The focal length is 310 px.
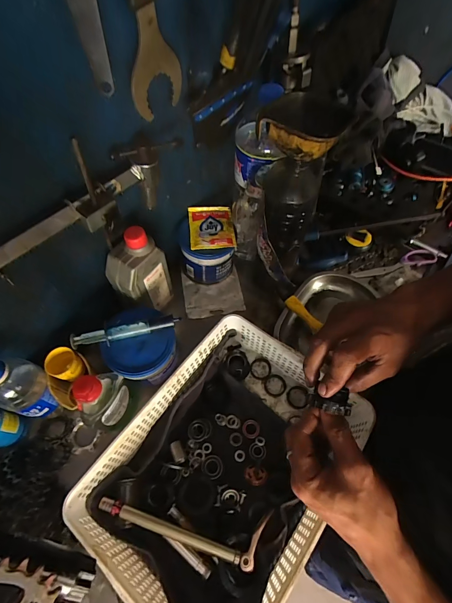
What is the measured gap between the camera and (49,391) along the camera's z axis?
1.356 ft

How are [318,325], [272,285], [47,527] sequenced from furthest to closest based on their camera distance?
1. [272,285]
2. [318,325]
3. [47,527]

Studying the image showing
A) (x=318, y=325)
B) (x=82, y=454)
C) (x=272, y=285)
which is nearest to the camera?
(x=82, y=454)

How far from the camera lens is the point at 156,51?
33.9 cm

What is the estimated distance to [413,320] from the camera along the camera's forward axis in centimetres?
31.3

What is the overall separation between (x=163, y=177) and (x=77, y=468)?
0.445 metres

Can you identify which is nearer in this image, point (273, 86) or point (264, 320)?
point (273, 86)

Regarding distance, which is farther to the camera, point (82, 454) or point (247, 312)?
point (247, 312)

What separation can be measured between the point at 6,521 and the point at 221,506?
10.39 inches

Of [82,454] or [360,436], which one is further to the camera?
[82,454]

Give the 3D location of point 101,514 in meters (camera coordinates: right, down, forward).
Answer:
(-0.155, 0.265, 0.385)

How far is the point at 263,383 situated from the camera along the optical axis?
497 mm

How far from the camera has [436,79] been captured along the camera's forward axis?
2.339 ft

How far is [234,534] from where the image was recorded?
0.389m

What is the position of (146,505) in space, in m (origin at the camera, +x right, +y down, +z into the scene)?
(-0.104, 0.267, 0.404)

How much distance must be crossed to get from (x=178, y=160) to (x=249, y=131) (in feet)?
0.378

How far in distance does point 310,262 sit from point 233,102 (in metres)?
0.310

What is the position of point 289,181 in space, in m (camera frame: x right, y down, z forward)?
(0.086, -0.162, 0.418)

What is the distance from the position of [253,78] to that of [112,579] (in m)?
0.646

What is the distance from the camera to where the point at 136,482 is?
41.3 centimetres

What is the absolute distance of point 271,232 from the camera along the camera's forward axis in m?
0.461

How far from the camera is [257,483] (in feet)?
1.349

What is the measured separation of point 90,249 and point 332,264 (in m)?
0.439
